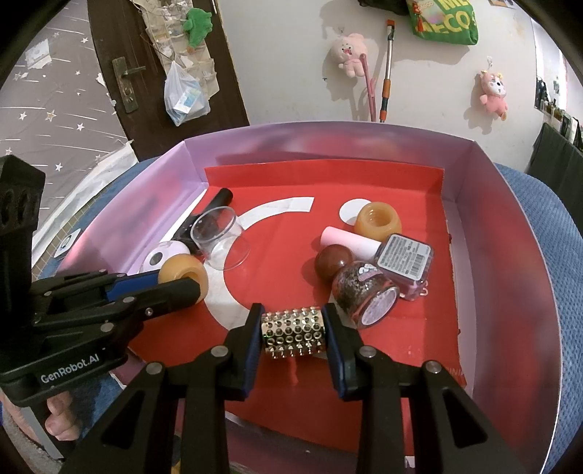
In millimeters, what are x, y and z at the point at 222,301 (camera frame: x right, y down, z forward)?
(-50, 34, 150)

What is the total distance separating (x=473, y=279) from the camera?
4.62 inches

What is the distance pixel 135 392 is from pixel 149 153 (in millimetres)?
935

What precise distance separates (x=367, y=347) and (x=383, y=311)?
1.50 inches

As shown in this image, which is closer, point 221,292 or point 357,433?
point 357,433

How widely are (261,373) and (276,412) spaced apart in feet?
0.08

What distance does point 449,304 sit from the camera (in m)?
0.11

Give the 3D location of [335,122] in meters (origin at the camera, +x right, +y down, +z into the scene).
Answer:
(0.037, -0.111, 0.165)

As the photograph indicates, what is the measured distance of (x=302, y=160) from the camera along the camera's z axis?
19.8 cm

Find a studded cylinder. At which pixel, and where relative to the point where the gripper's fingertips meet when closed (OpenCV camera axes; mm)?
(293, 332), offset (0, 1, -29)

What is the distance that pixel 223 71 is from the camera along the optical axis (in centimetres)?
90.8

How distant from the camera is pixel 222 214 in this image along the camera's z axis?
0.551ft

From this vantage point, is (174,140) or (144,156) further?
(174,140)

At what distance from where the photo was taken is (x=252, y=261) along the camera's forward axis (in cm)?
17.0

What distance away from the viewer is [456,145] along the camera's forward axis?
5.19 inches

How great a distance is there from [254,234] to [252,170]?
0.08 m

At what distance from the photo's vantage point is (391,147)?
6.38 inches
